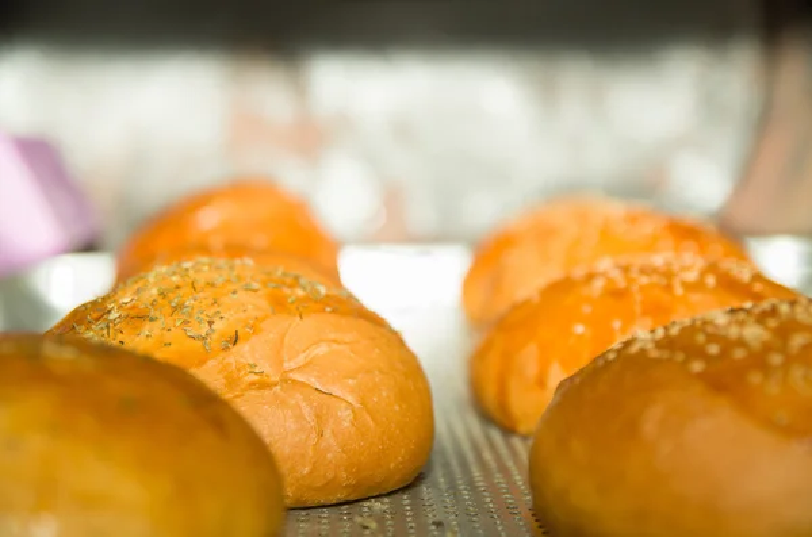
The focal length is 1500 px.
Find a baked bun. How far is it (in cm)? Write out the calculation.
Position in the image: (282, 368)
Edges: (127, 282), (428, 452)
Apparent size = √((428 - 127)² + (452 - 282)²) = 346 px
Real size ≈ 9.0 cm
Depth = focal length × real size / apparent size = 1500 × 9.0 / 346 = 39.0 cm
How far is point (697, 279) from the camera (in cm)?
46.6
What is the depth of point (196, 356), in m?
0.382
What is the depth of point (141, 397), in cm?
30.2
